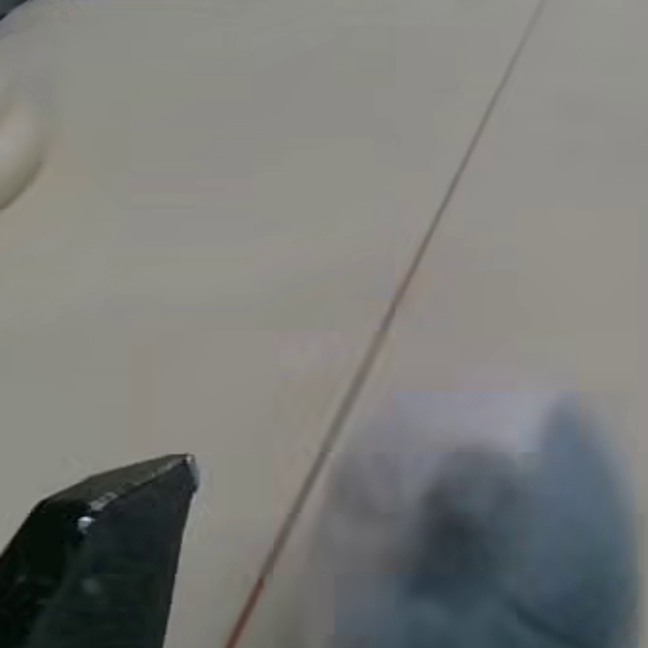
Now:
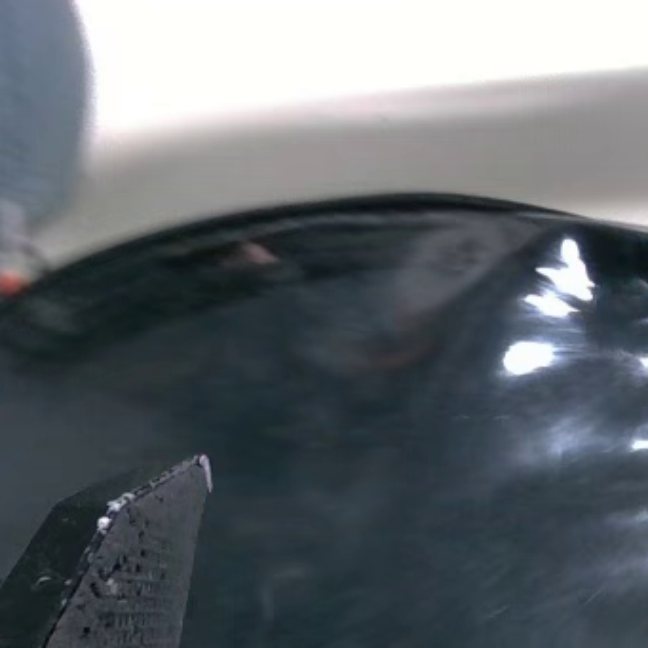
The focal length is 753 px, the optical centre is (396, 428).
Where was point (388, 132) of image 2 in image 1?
out of view
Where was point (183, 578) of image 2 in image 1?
on the gripper
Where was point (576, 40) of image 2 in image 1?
out of view
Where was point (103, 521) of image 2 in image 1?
on the gripper
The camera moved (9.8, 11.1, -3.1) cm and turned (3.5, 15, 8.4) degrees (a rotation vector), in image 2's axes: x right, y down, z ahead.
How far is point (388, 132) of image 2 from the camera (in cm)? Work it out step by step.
Same point in image 1: out of view, so can't triangulate
Depth: about 21.4 cm
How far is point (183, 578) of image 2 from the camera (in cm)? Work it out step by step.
Same point in image 1: it moves with the camera, so can't triangulate
Depth: about 8.9 cm
